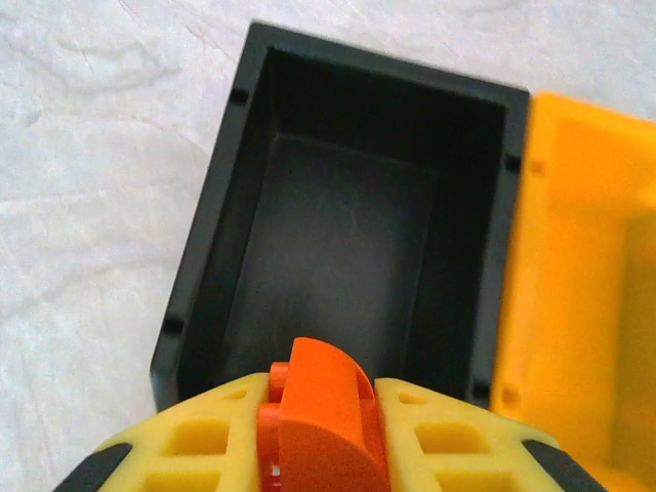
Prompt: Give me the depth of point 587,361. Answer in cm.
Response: 22.6 centimetres

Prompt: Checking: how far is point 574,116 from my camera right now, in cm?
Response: 16.5 centimetres

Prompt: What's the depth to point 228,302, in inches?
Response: 8.0 inches

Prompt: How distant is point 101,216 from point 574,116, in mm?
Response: 236 millimetres

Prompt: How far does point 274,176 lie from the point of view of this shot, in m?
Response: 0.230 metres

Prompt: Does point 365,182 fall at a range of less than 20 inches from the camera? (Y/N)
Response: Y

